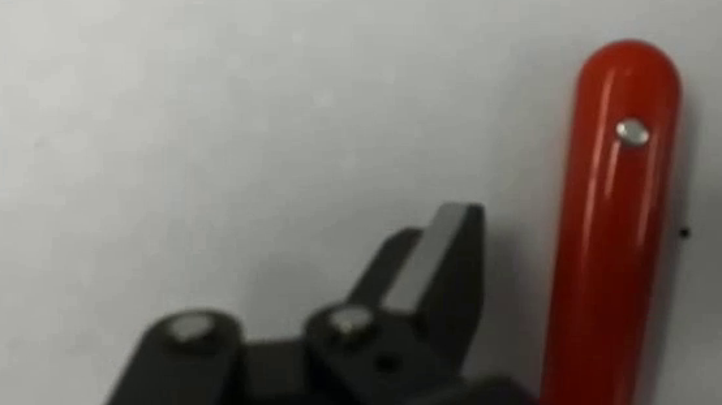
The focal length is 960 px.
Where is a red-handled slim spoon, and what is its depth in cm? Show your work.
Pixel: (614, 229)
Opposite edges: (559, 237), (659, 250)
Apparent size = sqrt((659 - 559)^2 + (250 - 237)^2) = 101 px
True size ≈ 1.6 cm
Distance from the camera = focal length * true size / apparent size = 960 * 1.6 / 101 = 15.2 cm
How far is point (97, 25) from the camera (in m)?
0.167
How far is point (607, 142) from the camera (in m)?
0.155
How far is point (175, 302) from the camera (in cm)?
16.2
